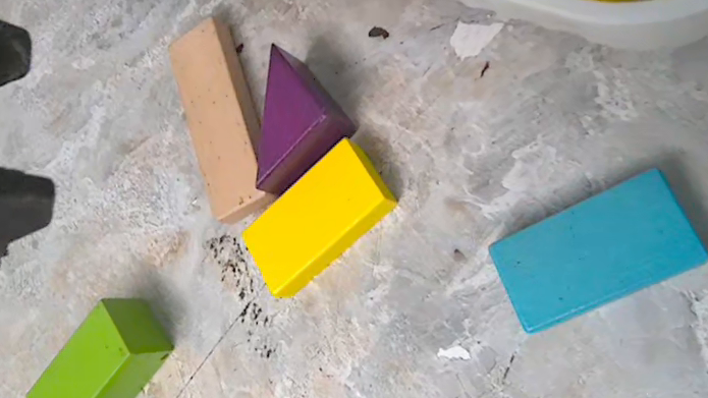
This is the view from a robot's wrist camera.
Operator: Compare the depth of the blue block located at 615,242 and the yellow block located at 336,200; which is closer to the camera?
Robot: The blue block
Operator: In the actual world, the yellow block located at 336,200 is how far from the blue block located at 615,242 in millimeters?
Robot: 98 millimeters
Operator: Would the yellow block located at 336,200 make it through a 80 millimeters-wide passage? (yes/no)
Robot: Yes
Operator: If you measured the yellow block located at 336,200 with a tape, what would you get along its longest side in millimeters?
Robot: 61 millimeters
